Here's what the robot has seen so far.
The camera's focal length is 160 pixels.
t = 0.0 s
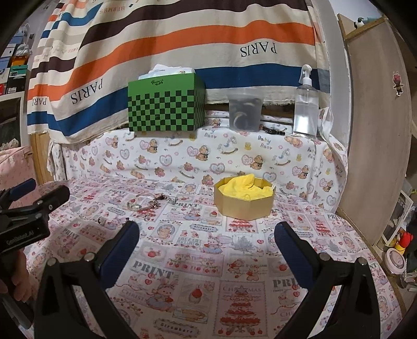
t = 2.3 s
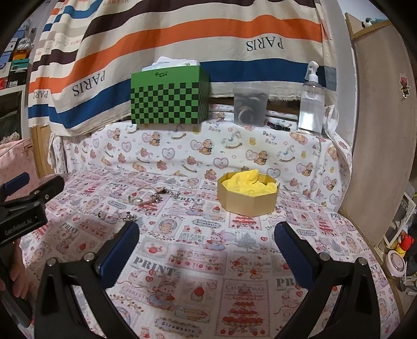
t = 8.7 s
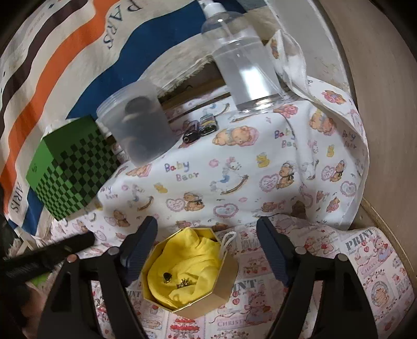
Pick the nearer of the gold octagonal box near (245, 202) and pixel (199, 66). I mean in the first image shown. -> gold octagonal box near (245, 202)
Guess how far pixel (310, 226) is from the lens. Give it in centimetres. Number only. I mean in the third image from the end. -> 25.0
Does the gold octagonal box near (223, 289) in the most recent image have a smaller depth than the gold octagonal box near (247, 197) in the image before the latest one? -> Yes.
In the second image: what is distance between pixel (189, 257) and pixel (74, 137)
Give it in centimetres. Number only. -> 59.2
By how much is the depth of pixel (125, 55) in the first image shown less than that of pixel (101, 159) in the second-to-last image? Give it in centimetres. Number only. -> 13.2
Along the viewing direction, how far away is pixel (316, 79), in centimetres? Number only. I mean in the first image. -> 29.2
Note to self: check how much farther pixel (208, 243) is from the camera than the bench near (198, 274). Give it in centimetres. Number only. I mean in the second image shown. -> 4.7
